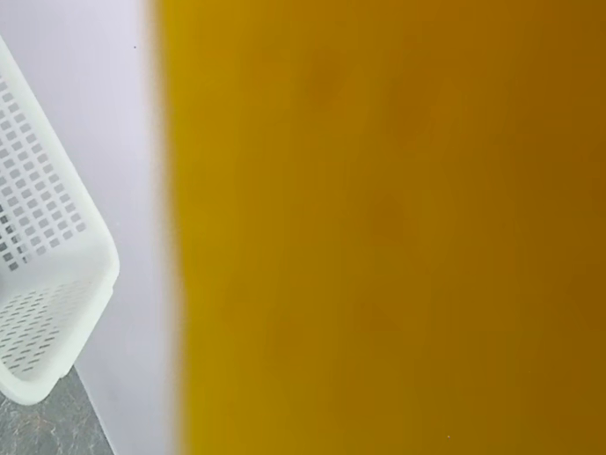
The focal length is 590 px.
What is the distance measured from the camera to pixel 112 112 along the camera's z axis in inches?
27.89

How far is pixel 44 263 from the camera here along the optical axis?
0.58 meters

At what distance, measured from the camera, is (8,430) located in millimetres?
518

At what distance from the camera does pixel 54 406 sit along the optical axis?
1.955 feet

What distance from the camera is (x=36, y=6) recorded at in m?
0.69

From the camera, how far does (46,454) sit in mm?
554

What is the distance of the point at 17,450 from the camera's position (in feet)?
1.71
